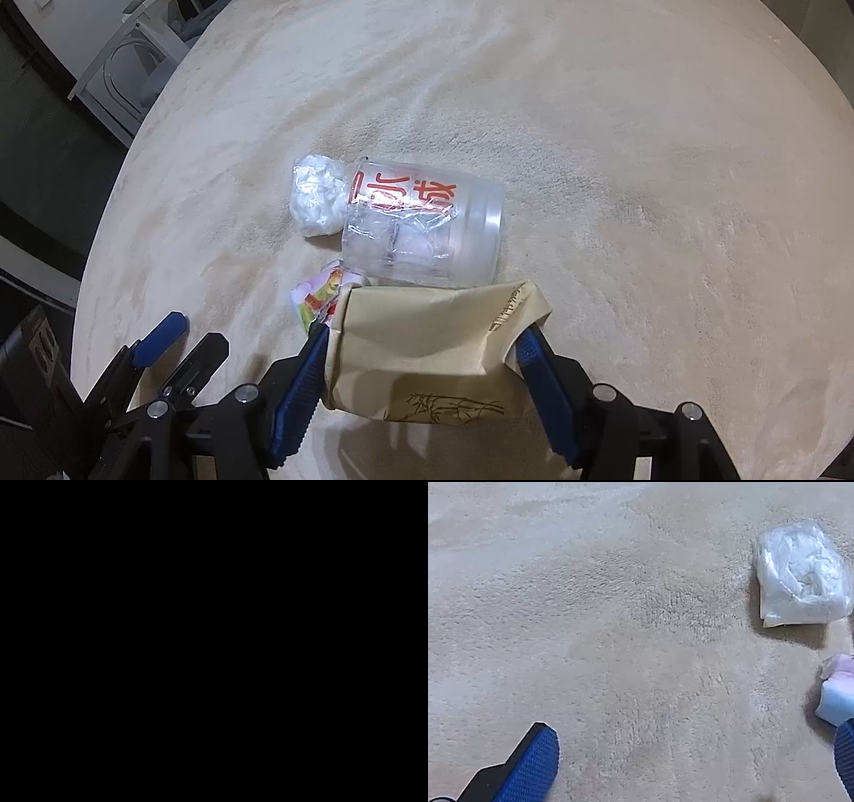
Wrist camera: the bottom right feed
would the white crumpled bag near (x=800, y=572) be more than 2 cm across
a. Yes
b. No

a

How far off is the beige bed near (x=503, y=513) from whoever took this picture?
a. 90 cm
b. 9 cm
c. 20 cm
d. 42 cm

c

